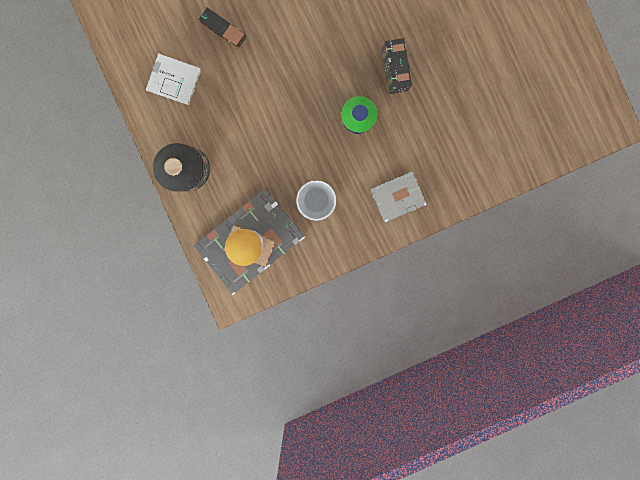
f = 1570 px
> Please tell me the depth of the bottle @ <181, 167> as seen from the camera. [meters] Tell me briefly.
Around 2.76 m.
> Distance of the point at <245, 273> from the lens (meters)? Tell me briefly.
Around 3.05 m.
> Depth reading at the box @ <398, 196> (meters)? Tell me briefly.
Maybe 3.05 m.
